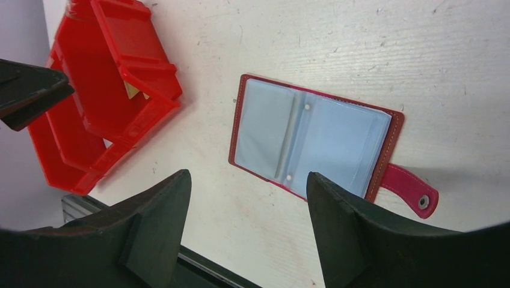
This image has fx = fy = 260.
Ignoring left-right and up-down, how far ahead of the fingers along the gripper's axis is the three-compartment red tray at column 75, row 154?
The three-compartment red tray at column 75, row 154 is 17.8 centimeters ahead.
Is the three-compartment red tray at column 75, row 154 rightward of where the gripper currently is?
nope
